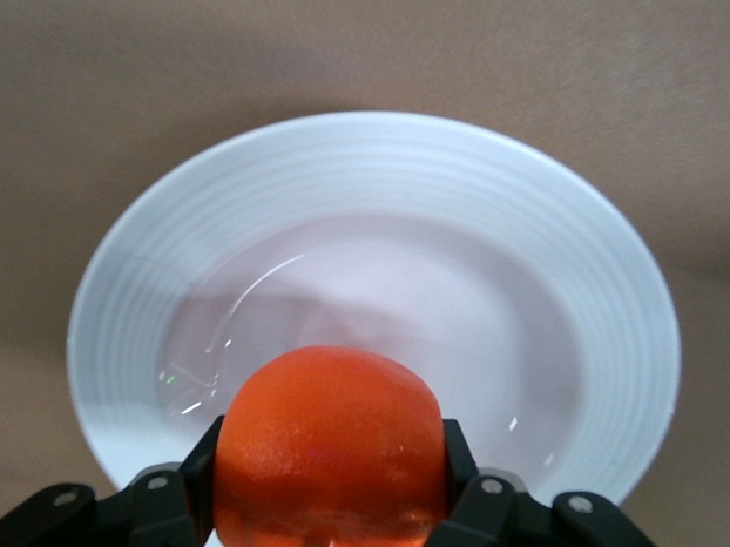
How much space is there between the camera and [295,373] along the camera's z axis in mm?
136

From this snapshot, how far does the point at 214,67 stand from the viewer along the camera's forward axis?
0.146 metres

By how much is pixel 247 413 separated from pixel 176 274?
0.057 meters

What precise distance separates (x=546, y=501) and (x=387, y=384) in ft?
0.392

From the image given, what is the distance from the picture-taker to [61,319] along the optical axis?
189 millimetres

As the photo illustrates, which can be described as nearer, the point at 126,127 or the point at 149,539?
the point at 149,539

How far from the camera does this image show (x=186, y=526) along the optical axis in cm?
9.1

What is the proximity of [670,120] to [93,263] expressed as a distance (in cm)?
19.3

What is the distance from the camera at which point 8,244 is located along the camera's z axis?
17.4 cm

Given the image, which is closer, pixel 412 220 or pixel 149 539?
pixel 149 539

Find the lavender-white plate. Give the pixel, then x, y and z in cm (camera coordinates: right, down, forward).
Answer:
(597, 288), at (8.2, 0.5, 15.9)

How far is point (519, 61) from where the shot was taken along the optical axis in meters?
0.143

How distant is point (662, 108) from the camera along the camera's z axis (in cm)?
14.7

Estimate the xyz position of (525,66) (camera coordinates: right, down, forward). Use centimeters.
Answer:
(5.1, -6.5, 14.4)

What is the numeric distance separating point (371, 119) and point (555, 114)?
6.5 centimetres

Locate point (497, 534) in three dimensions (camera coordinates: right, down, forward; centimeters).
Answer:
(2.7, 5.4, 9.2)

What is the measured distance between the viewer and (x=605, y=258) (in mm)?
152

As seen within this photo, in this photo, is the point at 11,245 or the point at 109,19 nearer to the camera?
the point at 109,19
